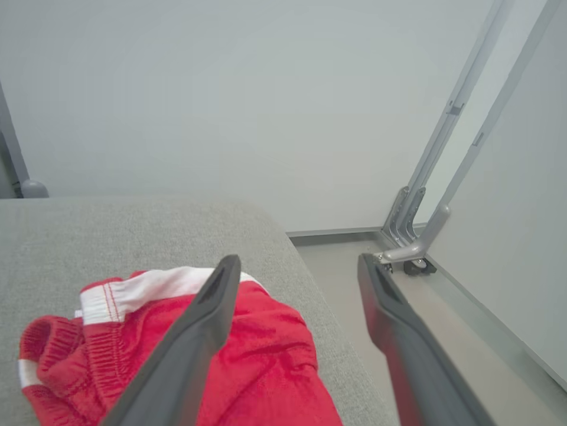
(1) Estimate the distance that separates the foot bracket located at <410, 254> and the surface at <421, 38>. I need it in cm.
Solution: 55.0 centimeters
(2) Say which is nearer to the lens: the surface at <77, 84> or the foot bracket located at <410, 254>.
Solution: the surface at <77, 84>
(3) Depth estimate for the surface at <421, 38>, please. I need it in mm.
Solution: 657 millimeters
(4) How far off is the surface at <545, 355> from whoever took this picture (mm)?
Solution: 589 millimeters
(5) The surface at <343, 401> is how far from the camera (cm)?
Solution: 19.7 centimeters
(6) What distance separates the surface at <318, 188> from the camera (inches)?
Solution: 31.4 inches
